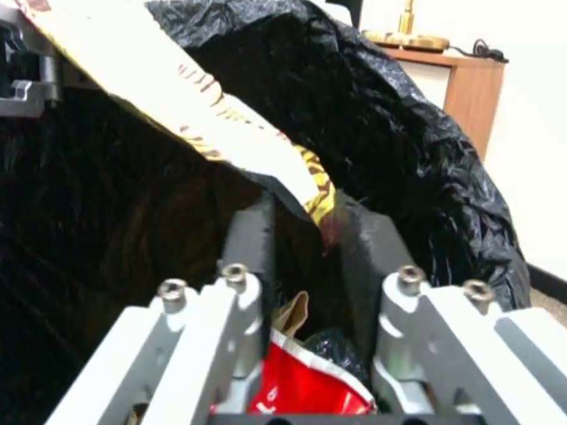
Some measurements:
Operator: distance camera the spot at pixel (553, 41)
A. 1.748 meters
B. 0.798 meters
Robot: B
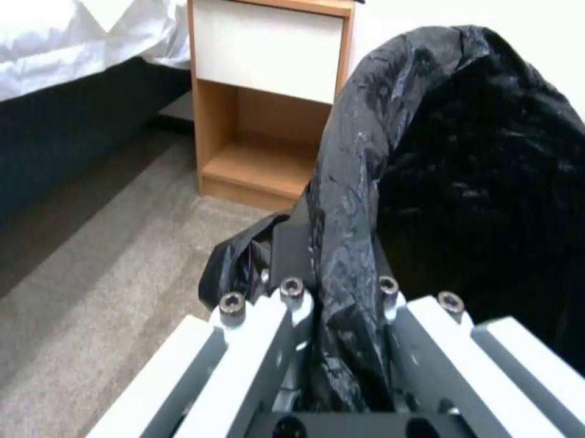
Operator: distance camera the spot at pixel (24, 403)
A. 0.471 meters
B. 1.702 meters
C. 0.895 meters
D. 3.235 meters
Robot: A
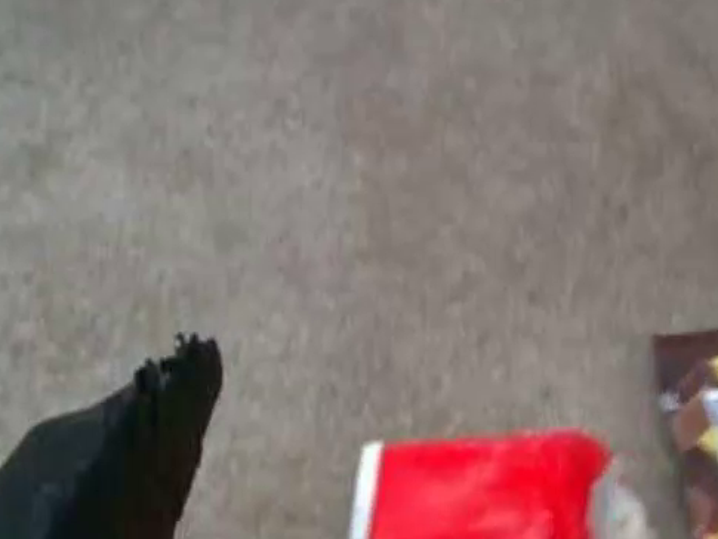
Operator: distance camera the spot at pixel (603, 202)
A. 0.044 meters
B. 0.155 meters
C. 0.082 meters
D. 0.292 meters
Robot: D
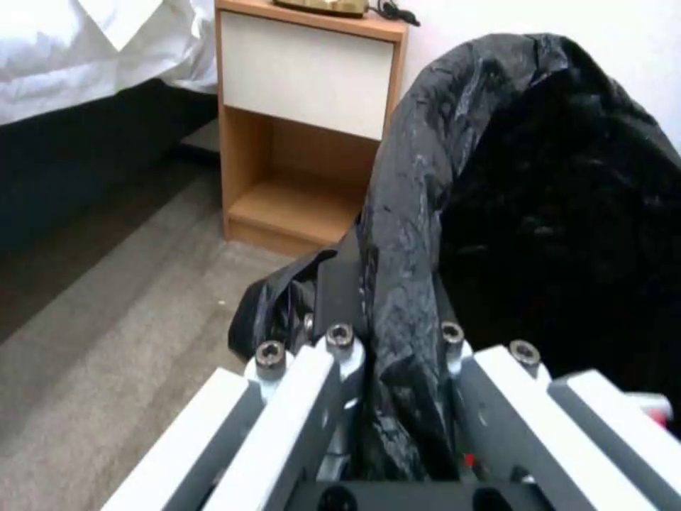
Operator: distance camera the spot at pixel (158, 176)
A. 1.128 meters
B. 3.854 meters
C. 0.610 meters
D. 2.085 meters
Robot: A
